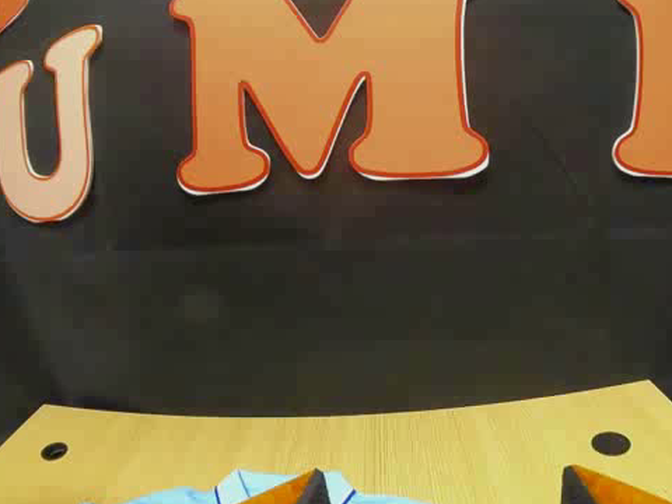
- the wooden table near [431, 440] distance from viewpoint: 522 mm
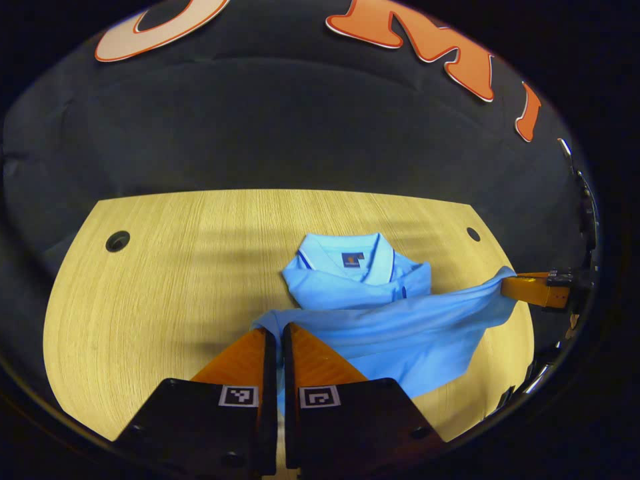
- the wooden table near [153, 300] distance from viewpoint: 234 mm
